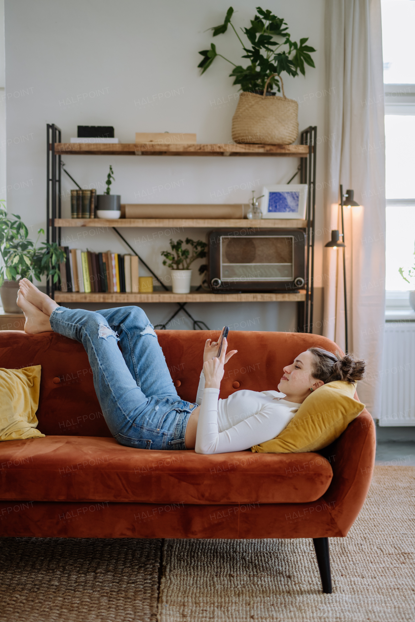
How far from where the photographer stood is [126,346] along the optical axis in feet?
5.85

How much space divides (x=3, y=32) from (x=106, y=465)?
3087 millimetres

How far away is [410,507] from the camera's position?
1.98 metres

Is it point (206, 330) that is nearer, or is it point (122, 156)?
point (206, 330)

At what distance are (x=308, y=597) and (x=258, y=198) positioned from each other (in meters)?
2.18

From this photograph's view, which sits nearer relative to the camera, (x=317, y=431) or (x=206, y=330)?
(x=317, y=431)

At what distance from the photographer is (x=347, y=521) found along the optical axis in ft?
4.53

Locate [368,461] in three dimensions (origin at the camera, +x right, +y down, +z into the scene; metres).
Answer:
(0.47, 0.44, 1.34)

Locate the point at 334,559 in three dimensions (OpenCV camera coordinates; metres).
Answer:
(0.45, 0.87, 1.61)

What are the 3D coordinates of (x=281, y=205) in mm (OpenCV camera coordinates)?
(454, -648, 2807)

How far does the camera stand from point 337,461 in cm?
140

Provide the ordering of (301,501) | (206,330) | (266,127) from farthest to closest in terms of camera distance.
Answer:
(266,127)
(206,330)
(301,501)

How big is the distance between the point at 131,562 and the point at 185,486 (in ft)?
1.42

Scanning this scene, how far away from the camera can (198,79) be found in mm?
2923

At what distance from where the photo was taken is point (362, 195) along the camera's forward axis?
2.83 metres

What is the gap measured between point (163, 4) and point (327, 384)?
266cm

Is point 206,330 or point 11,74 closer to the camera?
point 206,330

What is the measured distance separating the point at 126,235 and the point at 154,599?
2150 mm

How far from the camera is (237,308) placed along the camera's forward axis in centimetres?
307

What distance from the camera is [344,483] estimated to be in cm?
137

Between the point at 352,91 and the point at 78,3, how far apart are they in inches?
70.3

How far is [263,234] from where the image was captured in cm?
274

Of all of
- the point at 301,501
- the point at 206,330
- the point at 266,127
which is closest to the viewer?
the point at 301,501
